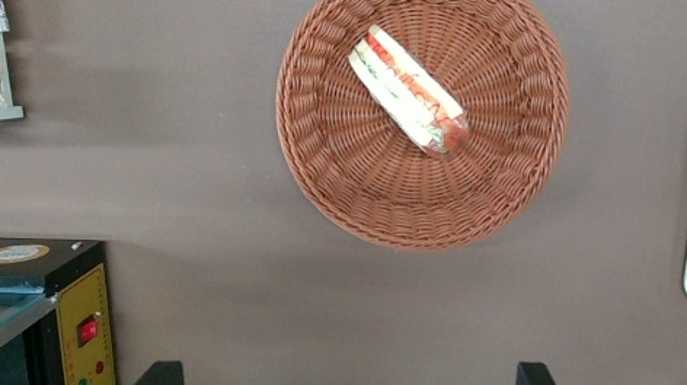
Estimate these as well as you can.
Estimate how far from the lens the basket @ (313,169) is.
59.5 cm.
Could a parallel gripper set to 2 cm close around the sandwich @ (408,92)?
No.
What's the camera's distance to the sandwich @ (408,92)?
51.5 cm.
